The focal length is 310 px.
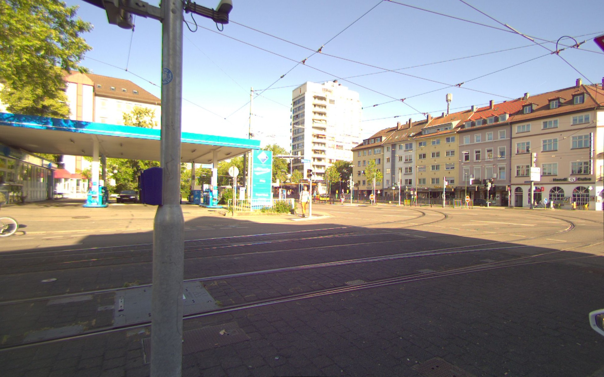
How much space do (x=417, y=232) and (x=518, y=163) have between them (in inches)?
2162

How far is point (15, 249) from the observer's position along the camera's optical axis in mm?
6699

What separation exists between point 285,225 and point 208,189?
49.2 feet

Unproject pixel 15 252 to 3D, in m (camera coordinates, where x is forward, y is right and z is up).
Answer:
(6.49, -6.05, -1.24)

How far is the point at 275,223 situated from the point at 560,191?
54064 millimetres

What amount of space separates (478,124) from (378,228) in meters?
58.0

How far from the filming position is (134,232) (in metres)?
10.2

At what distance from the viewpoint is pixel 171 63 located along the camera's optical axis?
1.61 meters

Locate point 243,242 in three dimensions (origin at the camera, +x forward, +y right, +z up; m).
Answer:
(8.23, -1.61, -1.31)

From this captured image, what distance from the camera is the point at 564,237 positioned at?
994cm

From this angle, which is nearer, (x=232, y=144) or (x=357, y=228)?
(x=357, y=228)

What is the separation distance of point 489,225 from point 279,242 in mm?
10190

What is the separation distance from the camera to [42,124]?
17.6m

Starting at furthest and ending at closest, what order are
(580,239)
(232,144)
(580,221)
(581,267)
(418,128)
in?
(418,128), (232,144), (580,221), (580,239), (581,267)

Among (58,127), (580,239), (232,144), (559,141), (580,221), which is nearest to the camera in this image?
(580,239)

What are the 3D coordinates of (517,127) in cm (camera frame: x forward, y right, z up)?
(5380, 3710, 1060)

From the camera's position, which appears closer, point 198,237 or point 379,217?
point 198,237

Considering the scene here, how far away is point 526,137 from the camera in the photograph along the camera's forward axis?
5259 cm

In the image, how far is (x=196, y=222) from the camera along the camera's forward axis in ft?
46.8

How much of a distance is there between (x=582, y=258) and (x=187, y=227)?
11806 mm

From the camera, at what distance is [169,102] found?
5.13 feet

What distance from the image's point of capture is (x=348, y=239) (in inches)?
348

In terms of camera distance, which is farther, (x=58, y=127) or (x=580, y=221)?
(x=58, y=127)
